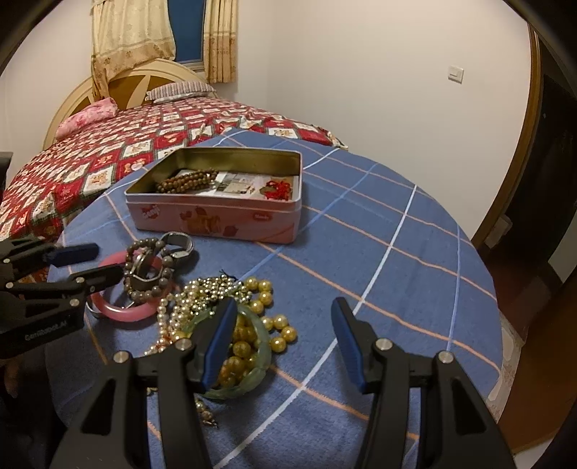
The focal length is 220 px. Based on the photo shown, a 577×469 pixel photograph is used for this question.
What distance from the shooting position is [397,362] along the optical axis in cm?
6.3

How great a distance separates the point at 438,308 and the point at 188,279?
0.764 feet

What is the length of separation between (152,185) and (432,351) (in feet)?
1.192

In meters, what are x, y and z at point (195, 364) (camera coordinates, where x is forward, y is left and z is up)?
(0.068, 0.031, -0.043)

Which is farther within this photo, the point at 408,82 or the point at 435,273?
the point at 408,82

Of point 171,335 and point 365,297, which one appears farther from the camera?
point 365,297

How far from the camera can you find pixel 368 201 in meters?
0.300

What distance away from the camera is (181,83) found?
143.0 centimetres

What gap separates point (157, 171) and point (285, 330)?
26.7 cm

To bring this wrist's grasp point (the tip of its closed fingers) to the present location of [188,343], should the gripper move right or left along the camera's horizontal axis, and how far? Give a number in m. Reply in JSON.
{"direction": "left", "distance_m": 0.037}

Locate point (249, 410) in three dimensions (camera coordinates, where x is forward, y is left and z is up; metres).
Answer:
(0.106, 0.020, -0.099)

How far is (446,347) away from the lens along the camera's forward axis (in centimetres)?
13.3

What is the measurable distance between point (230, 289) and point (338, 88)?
1807 millimetres

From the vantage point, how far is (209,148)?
1.003ft

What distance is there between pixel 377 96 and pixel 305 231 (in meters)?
1.464

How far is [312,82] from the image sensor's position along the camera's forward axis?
60.99 inches

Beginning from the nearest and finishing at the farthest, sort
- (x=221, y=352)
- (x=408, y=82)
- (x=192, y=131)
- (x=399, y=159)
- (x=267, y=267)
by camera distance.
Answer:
(x=221, y=352) < (x=267, y=267) < (x=192, y=131) < (x=408, y=82) < (x=399, y=159)

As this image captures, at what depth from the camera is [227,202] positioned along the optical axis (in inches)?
7.75

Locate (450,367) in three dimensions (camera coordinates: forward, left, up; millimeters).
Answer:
(54, -62, -44)

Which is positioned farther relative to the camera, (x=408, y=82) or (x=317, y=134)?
(x=408, y=82)

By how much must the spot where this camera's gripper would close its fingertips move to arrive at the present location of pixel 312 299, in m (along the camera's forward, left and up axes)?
(0.049, -0.024, -0.007)

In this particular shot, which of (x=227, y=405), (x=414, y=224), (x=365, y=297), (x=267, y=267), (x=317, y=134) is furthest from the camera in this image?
(x=317, y=134)

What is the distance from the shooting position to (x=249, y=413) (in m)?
0.104

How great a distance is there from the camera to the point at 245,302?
6.00 inches

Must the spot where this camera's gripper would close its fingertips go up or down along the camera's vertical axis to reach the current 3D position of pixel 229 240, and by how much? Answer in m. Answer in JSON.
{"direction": "up", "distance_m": 0.043}

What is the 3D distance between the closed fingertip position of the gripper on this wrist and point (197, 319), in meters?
0.059

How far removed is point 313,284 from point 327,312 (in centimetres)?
2.9
